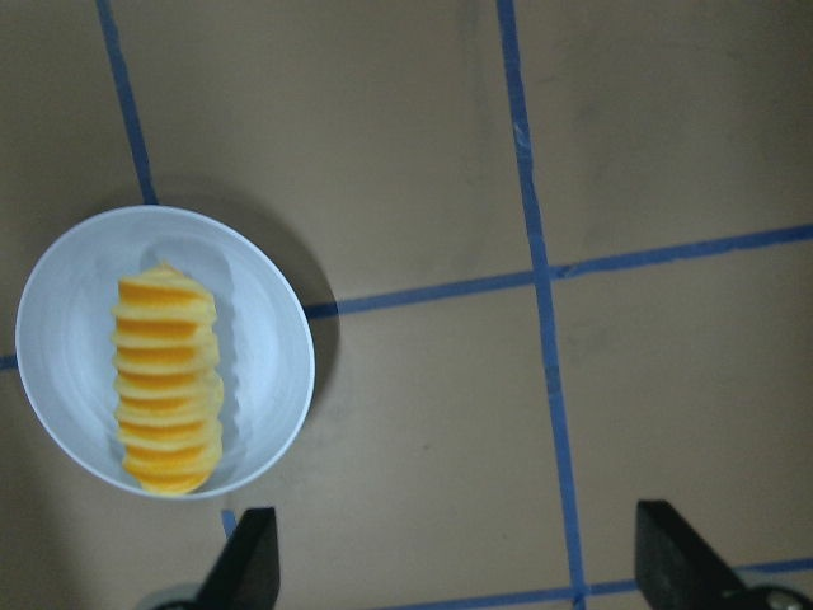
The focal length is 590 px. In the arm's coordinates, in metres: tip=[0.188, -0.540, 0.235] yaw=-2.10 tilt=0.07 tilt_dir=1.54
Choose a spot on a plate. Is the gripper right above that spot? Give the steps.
Plate: pixel (66, 323)
Where the gripper would land: (448, 339)
Gap right in the picture: about -0.259 m
Gap up in the picture: about 0.015 m
Picture right, in the arm's axes = (cos(yaw), sin(yaw)) = (cos(-2.10), sin(-2.10)) = (-0.505, -0.863)
Picture up, in the arm's axes = (-sin(yaw), cos(yaw)) = (0.863, -0.505)
Move = gap right * picture right + gap up * picture up = -0.259 * (-0.505, -0.863) + 0.015 * (0.863, -0.505) = (0.144, 0.216) m
New position = tip + move = (0.188, -0.540) + (0.144, 0.216) = (0.332, -0.324) m
Distance to move = sqrt(0.144^2 + 0.216^2) = 0.260 m
Lined up (within 0.02 m)? 0.260 >= 0.02, so no
